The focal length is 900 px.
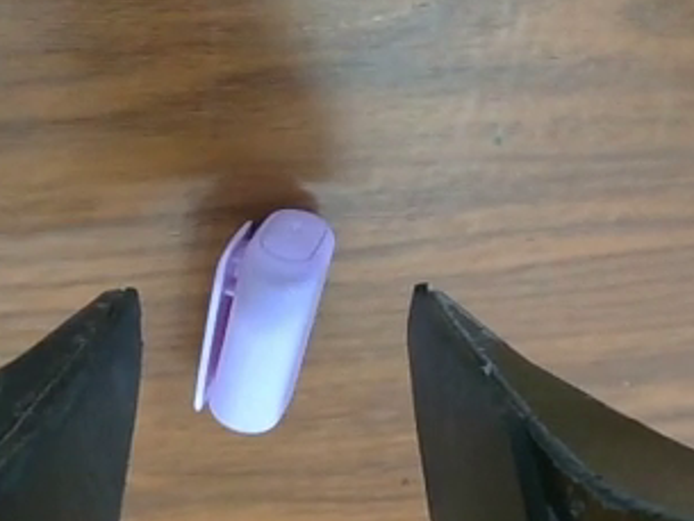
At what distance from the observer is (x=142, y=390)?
19.0cm

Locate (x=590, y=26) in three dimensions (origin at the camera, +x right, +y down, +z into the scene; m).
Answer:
(0.045, -0.044, 0.167)

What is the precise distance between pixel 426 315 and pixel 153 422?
8.9 centimetres

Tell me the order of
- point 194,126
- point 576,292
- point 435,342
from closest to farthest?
point 435,342 < point 194,126 < point 576,292

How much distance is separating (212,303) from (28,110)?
0.156ft

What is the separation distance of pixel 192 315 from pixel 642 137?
3.90 inches

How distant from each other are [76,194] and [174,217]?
0.019 meters

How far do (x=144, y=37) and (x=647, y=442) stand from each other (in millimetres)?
101

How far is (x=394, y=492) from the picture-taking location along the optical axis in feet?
0.762

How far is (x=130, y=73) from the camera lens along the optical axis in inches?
5.85

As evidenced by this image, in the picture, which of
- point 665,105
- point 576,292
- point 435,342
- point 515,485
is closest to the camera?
point 515,485

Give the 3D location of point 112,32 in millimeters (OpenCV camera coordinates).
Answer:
(-39, -38, 144)

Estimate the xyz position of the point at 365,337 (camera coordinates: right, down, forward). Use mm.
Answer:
(4, 17, 198)

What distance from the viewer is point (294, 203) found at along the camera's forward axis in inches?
6.81

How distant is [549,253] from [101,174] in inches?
3.85

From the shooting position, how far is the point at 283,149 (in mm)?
165

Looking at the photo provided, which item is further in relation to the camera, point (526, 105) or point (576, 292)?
point (576, 292)

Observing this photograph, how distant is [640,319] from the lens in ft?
0.715

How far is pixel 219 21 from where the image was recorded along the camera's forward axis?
0.148 m

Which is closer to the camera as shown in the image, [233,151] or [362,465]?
[233,151]

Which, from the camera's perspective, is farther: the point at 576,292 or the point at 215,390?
the point at 576,292

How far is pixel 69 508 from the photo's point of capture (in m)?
0.097

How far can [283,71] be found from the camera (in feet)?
0.512
